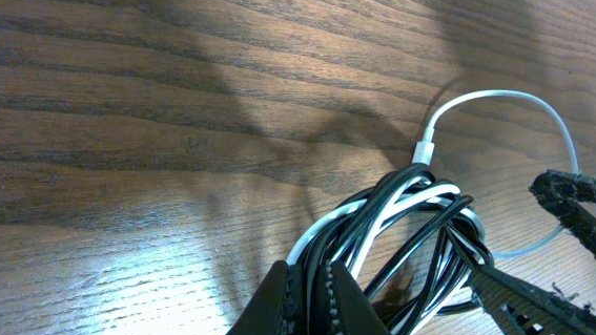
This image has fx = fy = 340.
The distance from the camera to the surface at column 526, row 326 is 4.8 inches.
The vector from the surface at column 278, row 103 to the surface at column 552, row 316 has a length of 4.7 inches.
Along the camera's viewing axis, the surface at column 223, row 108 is 4.9 inches out.
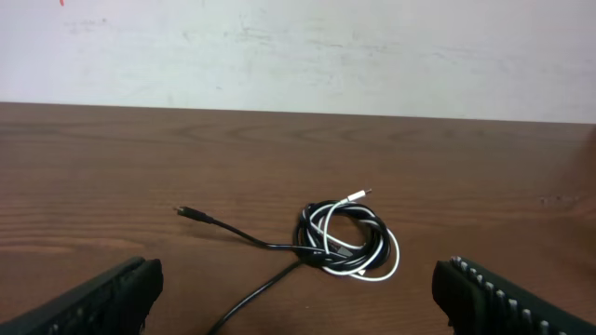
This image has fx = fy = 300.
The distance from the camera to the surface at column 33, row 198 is 13.1 inches.
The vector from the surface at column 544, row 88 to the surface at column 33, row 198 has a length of 39.0 inches.
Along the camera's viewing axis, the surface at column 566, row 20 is 24.9 inches out.
